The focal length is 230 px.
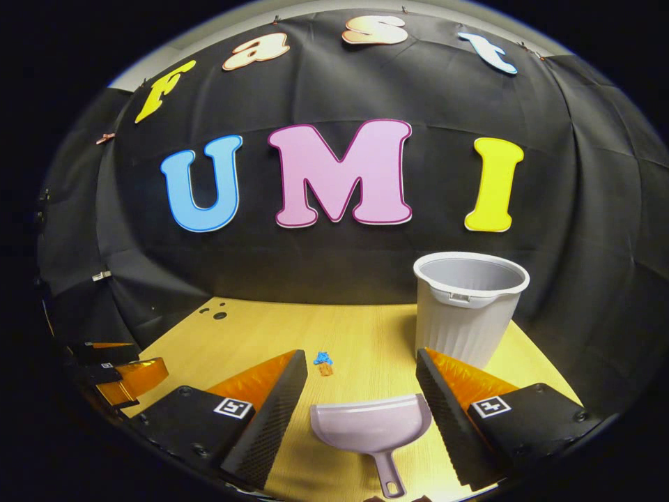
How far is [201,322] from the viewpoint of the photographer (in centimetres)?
66.6

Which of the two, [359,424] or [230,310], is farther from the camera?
[230,310]

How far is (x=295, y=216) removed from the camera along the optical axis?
63.5 centimetres

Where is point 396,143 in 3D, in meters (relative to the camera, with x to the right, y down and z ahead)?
(0.155, -0.326, 0.511)

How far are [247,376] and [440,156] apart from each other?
25.34 inches

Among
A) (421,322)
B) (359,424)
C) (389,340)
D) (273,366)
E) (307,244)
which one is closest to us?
(273,366)

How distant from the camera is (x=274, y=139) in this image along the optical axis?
0.552 m

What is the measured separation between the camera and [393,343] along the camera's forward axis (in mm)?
513

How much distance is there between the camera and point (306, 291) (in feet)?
2.412

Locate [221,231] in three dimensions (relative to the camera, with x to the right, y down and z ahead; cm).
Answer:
(-39.0, -7.8, 69.3)

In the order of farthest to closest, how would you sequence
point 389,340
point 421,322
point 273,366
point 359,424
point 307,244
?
point 307,244, point 389,340, point 421,322, point 359,424, point 273,366

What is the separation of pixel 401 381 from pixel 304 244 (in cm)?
49.5

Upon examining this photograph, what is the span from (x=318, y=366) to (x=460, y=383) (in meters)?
0.444

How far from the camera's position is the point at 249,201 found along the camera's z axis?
25.26 inches

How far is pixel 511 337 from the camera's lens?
0.417m

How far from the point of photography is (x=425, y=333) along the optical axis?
0.378 m

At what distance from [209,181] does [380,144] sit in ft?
1.774

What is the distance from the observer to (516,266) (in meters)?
0.332

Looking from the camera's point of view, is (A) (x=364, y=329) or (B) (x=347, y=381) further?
(A) (x=364, y=329)

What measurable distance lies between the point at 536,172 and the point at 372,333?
771 millimetres

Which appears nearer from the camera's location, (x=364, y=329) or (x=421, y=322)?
(x=421, y=322)

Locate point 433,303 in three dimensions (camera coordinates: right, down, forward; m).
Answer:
(0.165, 0.100, 0.337)

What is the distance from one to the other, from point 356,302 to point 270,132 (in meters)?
0.665
